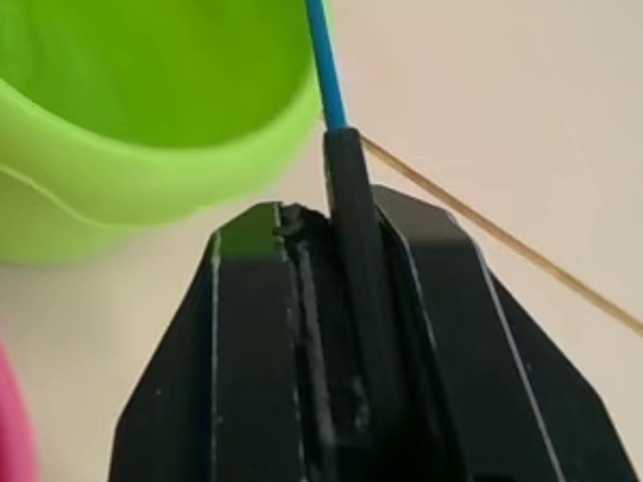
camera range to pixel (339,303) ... 7.4 centimetres
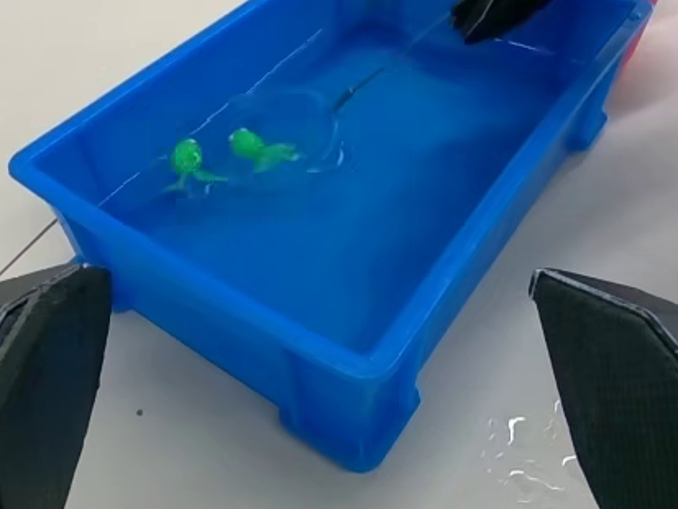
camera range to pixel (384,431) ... 21.8 centimetres
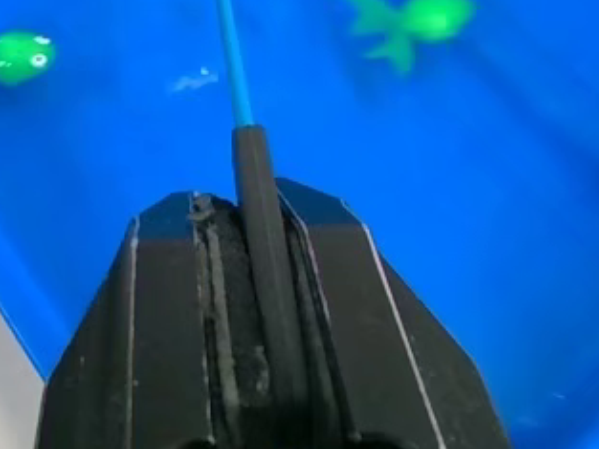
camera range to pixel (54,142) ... 22.7 centimetres
